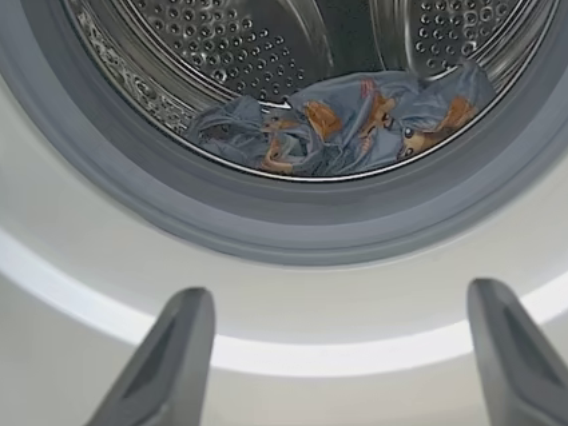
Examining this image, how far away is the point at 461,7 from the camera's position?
2.204 feet

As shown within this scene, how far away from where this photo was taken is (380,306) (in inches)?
17.14

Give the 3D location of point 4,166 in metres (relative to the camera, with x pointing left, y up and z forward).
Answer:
(0.156, 0.026, 0.379)

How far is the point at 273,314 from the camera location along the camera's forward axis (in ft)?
1.46

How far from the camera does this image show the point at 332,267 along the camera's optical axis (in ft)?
1.40

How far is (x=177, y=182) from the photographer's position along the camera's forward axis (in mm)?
403

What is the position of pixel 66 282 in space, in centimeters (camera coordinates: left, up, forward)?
(13.8, -4.5, 42.8)

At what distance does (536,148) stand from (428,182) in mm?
65

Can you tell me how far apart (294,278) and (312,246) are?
0.084 ft

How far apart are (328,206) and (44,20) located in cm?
19.0

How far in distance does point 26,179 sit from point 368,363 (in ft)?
0.80

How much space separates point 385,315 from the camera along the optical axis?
43.9 centimetres

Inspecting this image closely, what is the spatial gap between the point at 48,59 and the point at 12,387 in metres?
0.23

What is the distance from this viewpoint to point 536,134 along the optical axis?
36.4cm

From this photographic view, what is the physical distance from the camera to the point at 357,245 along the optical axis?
0.42 m

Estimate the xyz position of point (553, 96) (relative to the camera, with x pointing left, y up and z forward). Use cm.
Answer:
(-14.6, 6.2, 34.6)

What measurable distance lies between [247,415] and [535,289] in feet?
0.70

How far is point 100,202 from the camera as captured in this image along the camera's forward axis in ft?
1.30
